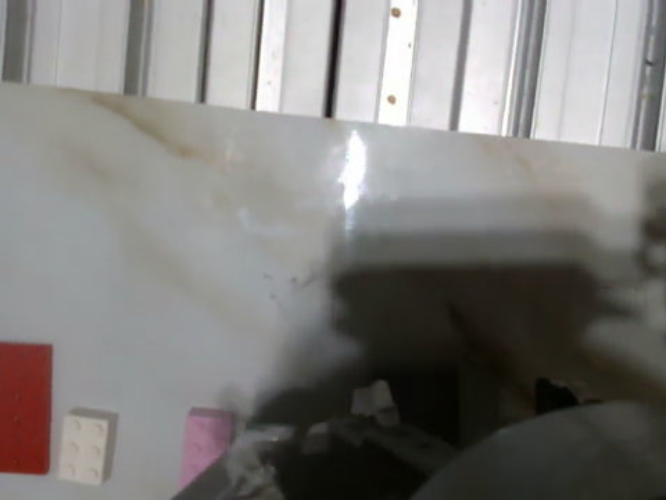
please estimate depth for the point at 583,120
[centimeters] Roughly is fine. 22
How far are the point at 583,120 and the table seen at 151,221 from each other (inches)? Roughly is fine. 6
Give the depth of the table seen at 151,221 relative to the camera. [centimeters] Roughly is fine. 22
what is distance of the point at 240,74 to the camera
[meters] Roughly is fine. 0.22
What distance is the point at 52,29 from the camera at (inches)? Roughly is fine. 9
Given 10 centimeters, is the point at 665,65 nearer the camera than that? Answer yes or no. No.
